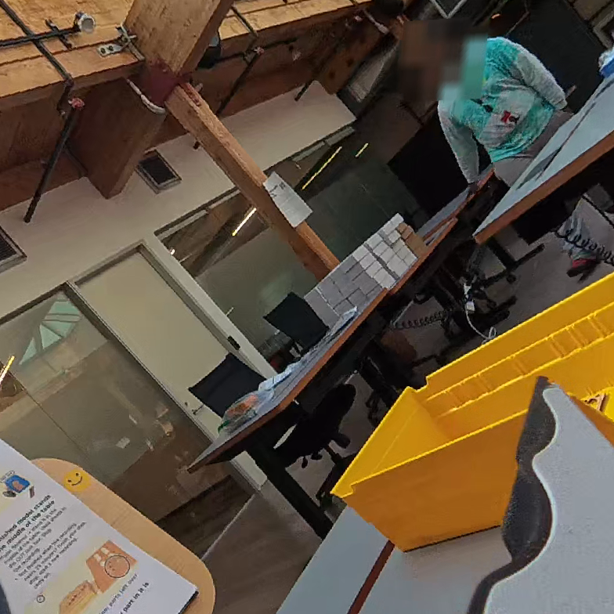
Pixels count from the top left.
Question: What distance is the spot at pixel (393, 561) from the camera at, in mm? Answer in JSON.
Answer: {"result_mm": 648}

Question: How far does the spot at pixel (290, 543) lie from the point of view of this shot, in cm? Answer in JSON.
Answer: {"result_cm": 339.4}

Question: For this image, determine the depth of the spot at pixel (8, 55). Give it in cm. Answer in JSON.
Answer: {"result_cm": 429.1}

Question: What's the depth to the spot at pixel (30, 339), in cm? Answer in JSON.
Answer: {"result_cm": 477.4}

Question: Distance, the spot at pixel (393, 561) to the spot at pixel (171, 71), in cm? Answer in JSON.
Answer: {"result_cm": 503.7}

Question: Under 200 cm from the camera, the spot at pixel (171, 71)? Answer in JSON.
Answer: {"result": false}

